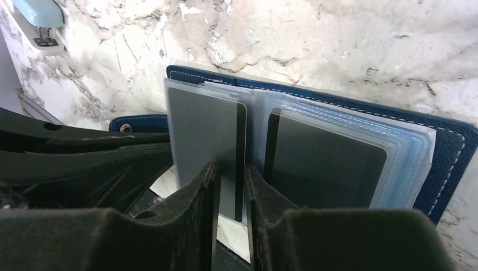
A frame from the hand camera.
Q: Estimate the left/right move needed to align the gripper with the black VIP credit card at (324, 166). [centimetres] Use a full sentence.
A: The arm's lateral step to align the jaws with the black VIP credit card at (324, 166) is 4 cm to the right.
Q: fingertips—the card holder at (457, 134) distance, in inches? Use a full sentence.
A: From the end effector fingertips to the card holder at (457, 134) it is 4 in.
